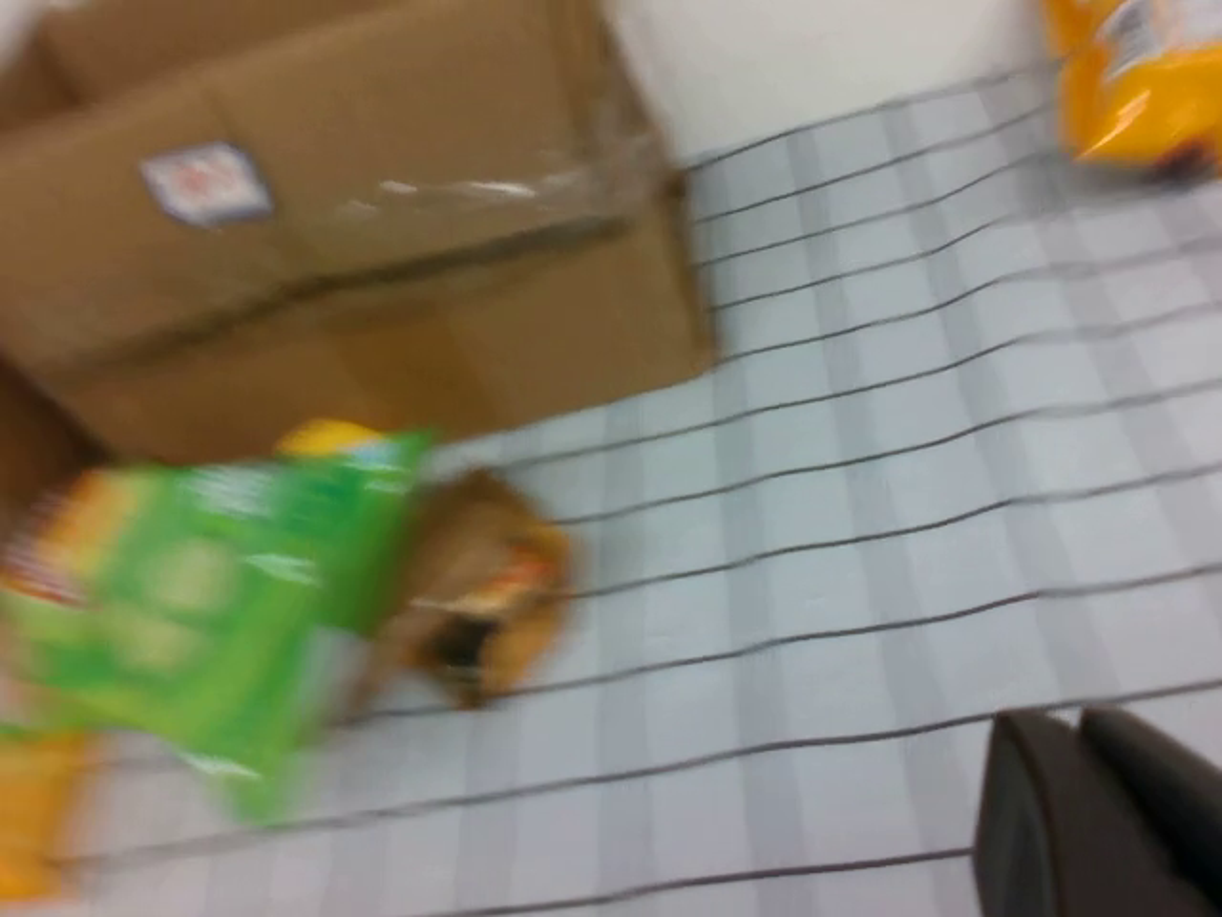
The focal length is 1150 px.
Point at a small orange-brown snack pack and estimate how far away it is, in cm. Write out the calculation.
Pixel: (482, 606)
Edges: (402, 584), (554, 640)
Size in the image = sqrt((554 - 402)^2 + (640 - 584)^2) = 162 px
Actual size ≈ 6.2 cm
Distance = focal length * actual size / size in the image = 1150 * 6.2 / 162 = 44.0 cm
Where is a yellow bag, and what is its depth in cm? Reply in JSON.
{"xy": [1142, 58], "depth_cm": 44.3}
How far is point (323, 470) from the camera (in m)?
0.386
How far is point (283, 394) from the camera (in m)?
0.494
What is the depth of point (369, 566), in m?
0.393
